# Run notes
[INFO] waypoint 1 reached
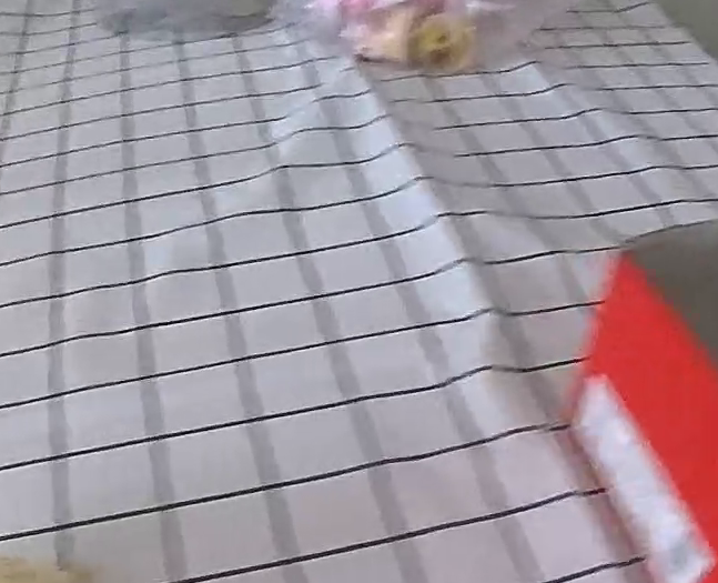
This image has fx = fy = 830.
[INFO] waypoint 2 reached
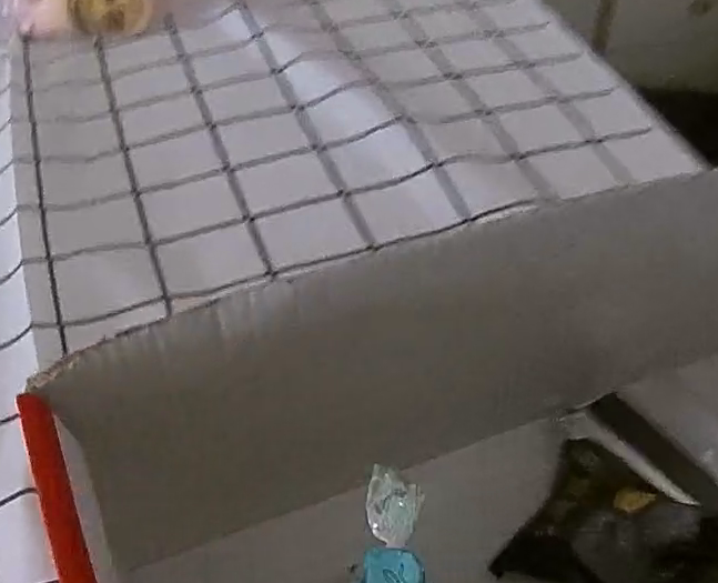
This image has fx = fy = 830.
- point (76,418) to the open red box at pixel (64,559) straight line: 4.8 cm
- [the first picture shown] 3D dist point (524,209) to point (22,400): 31.1 cm
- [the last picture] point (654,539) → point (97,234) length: 27.2 cm
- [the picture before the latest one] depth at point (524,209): 50.6 cm
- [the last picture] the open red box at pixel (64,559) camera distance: 16.5 cm
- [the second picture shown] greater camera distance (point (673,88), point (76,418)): Point (673,88)
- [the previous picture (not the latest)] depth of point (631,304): 30.7 cm
